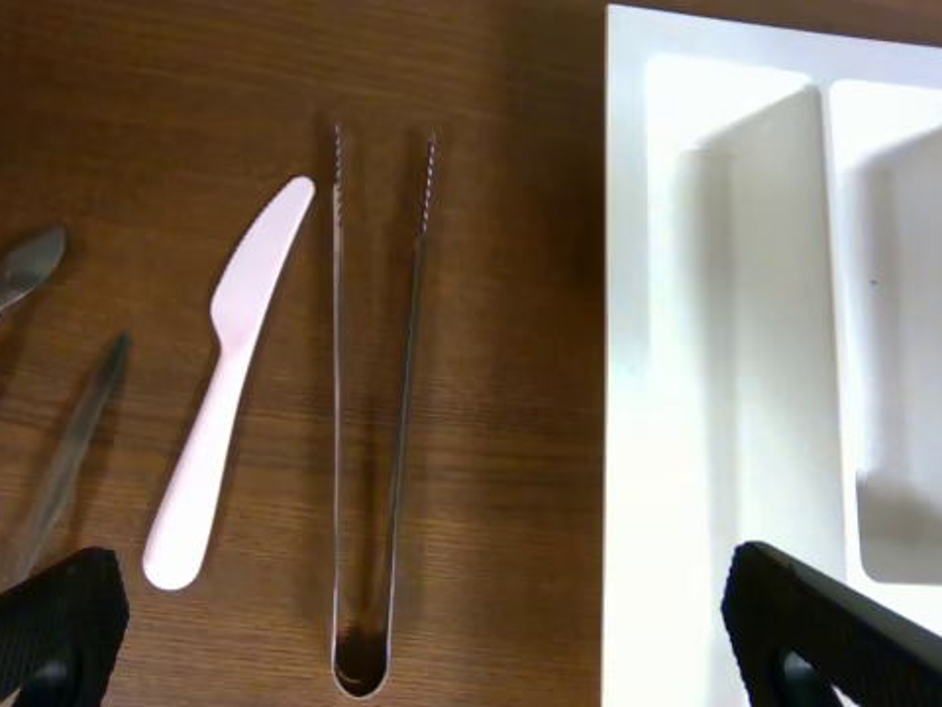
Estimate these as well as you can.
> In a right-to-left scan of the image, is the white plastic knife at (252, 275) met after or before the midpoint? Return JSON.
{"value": "after"}
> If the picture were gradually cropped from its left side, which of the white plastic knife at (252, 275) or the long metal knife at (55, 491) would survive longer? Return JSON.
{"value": "the white plastic knife"}
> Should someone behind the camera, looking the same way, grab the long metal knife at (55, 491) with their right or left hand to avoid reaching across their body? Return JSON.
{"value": "left"}
